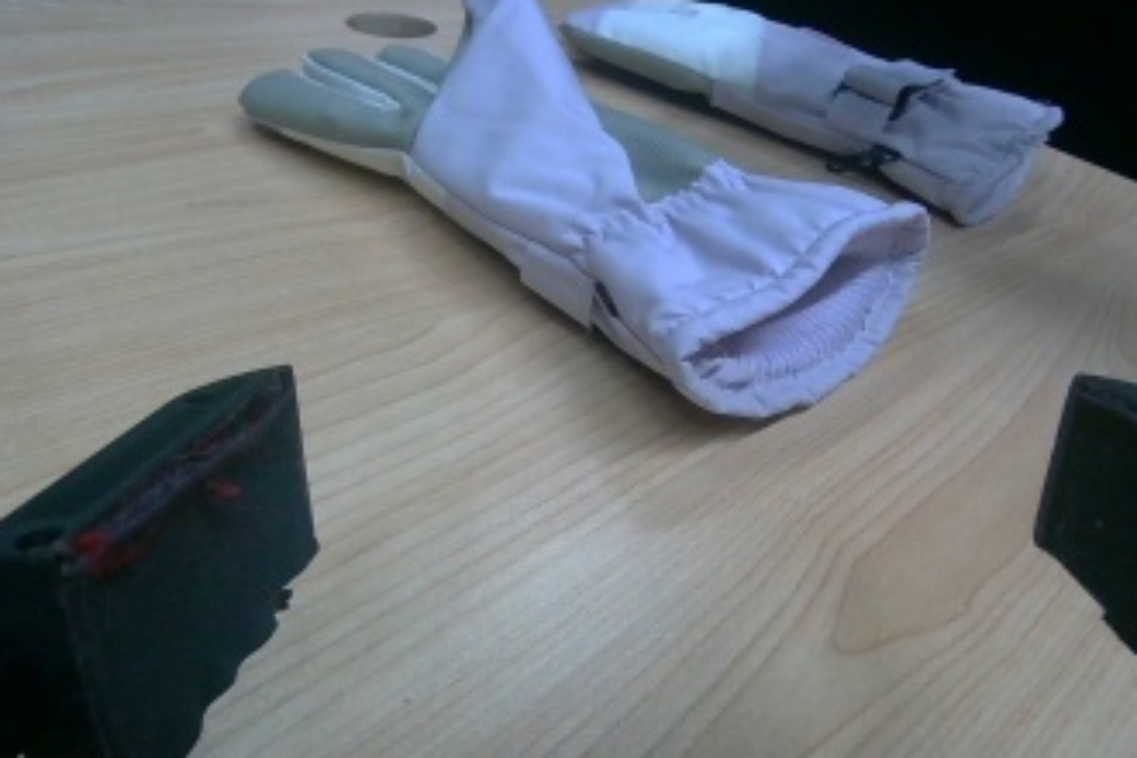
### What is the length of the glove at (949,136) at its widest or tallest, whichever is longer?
~23.6 cm

